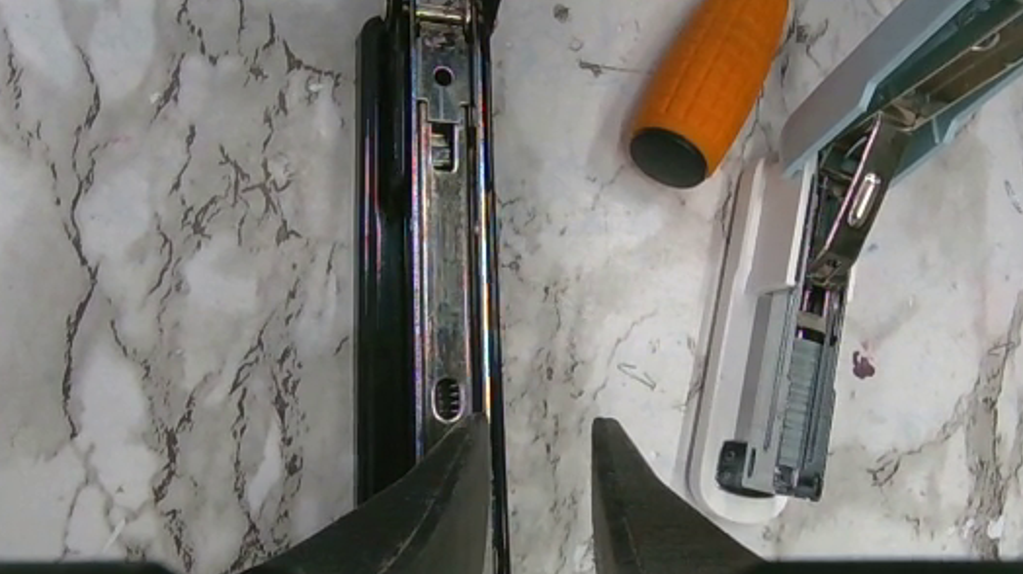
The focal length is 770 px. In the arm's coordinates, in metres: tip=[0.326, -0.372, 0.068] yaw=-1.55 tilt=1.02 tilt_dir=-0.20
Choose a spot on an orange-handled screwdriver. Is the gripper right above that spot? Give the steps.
Orange-handled screwdriver: at (705, 90)
Where the gripper would land: (483, 433)
Error right in the picture ≈ 0.050 m
Error up in the picture ≈ 0.086 m
Picture right, in the arm's axes = (cos(yaw), sin(yaw)) = (cos(-1.55), sin(-1.55)) = (0.021, -1.000)
Picture up, in the arm's axes = (-sin(yaw), cos(yaw)) = (1.000, 0.021)
Move = error right * picture right + error up * picture up = 0.050 * (0.021, -1.000) + 0.086 * (1.000, 0.021) = (0.087, -0.048) m
Target = tip + move = (0.326, -0.372) + (0.087, -0.048) = (0.413, -0.420) m
Distance to move = sqrt(0.087^2 + (-0.048)^2) = 0.099 m
Lined up (within 0.02 m)? 0.099 >= 0.02, so no
